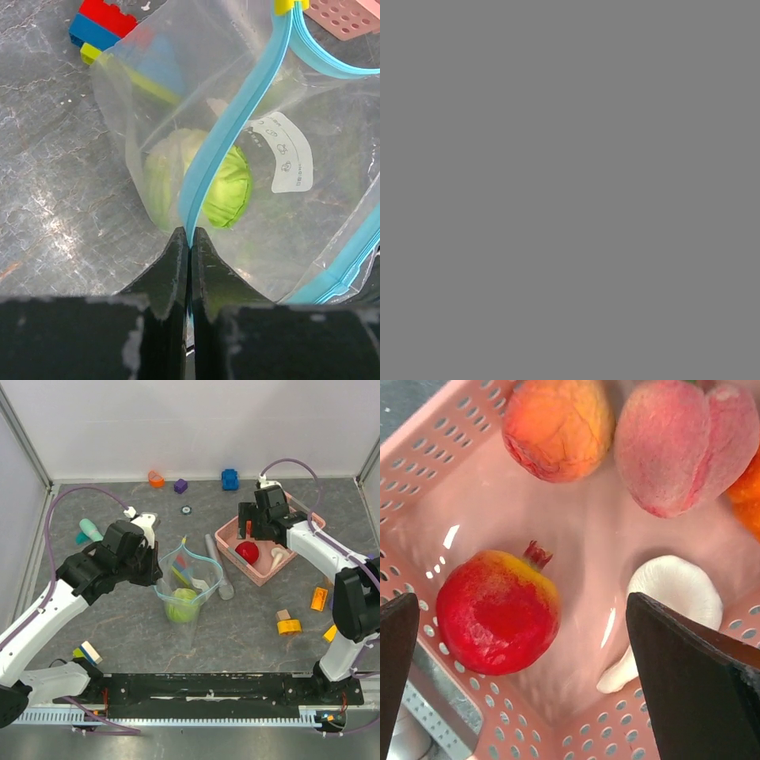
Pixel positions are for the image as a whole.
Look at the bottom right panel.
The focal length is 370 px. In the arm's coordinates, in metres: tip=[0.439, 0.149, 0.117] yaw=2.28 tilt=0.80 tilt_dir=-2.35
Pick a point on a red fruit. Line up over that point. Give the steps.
Red fruit: pixel (497, 612)
Going straight down, the gripper lands at: (530, 580)
Error right in the picture: about -0.016 m
Error up in the picture: about -0.016 m
Picture right, in the arm's axes = (cos(yaw), sin(yaw)) = (cos(2.28), sin(2.28)) = (-0.651, 0.759)
Picture up, in the arm's axes = (-sin(yaw), cos(yaw)) = (-0.759, -0.651)
Move = error right * picture right + error up * picture up = -0.016 * (-0.651, 0.759) + (-0.016) * (-0.759, -0.651) = (0.023, -0.002) m
Goal = tip + move = (0.439, 0.149) + (0.023, -0.002) = (0.462, 0.147) m
Distance to move = sqrt(0.023^2 + (-0.002)^2) = 0.023 m
Lined up to begin with (within 0.02 m)? 0.023 >= 0.02, so no
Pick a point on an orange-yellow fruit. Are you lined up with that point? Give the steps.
Orange-yellow fruit: pixel (558, 418)
Going straight down, the gripper lands at: (530, 580)
Error right in the picture: about 0.014 m
Error up in the picture: about 0.083 m
Picture right, in the arm's axes = (cos(yaw), sin(yaw)) = (cos(2.28), sin(2.28)) = (-0.651, 0.759)
Picture up, in the arm's axes = (-sin(yaw), cos(yaw)) = (-0.759, -0.651)
Move = error right * picture right + error up * picture up = 0.014 * (-0.651, 0.759) + 0.083 * (-0.759, -0.651) = (-0.072, -0.043) m
Goal = tip + move = (0.439, 0.149) + (-0.072, -0.043) = (0.367, 0.106) m
Distance to move = sqrt((-0.072)^2 + (-0.043)^2) = 0.084 m
Lined up (within 0.02 m)? 0.084 >= 0.02, so no
